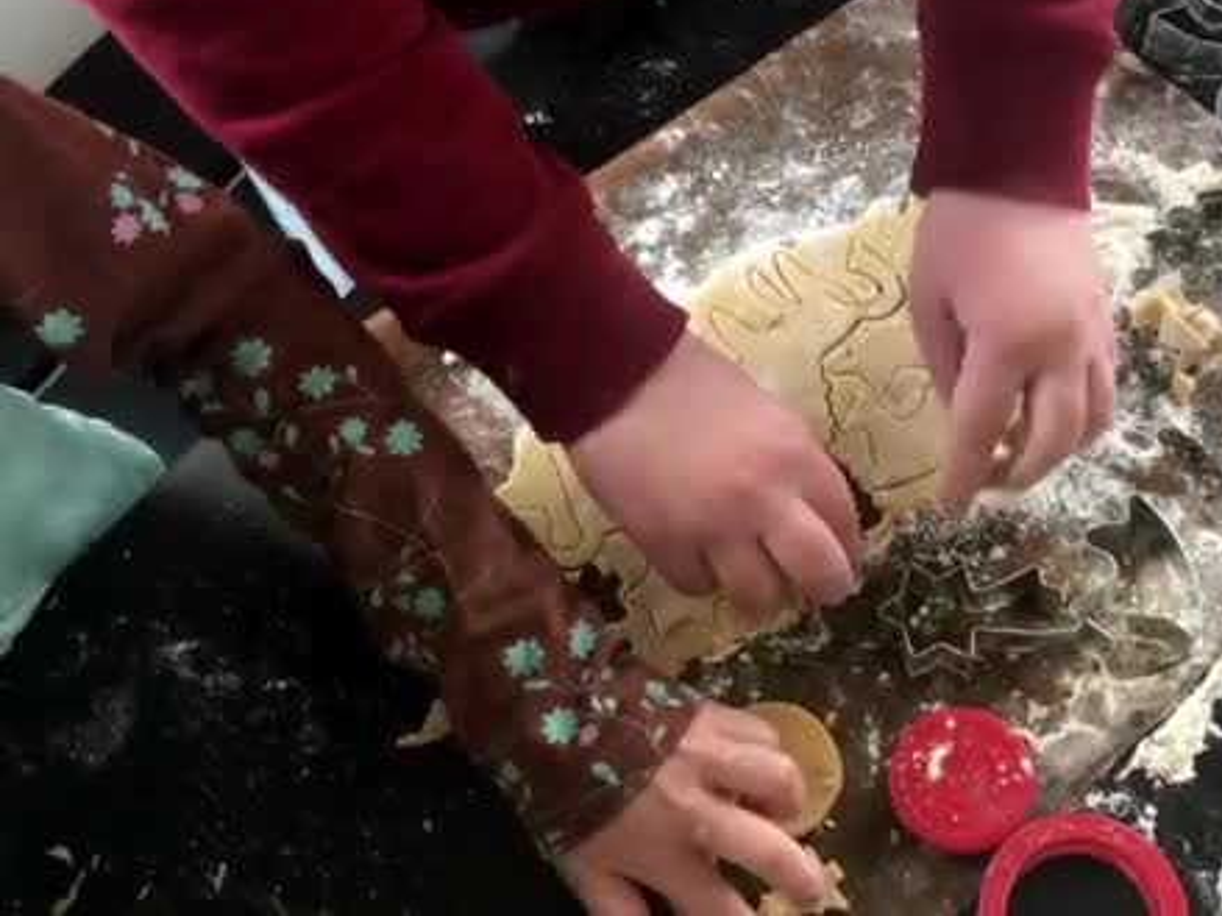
the red plastic cookie cutter at (961, 780) camera range: 1.03 meters
point (148, 669) camera range: 1.08 meters
point (115, 480) camera range: 1.11 meters
point (480, 613) camera range: 1.00 meters
point (708, 268) camera range: 1.16 meters
line length the red plastic cookie cutter at (961, 780) to point (148, 669): 0.35 meters
point (480, 613) to point (115, 480) straight line: 0.21 meters
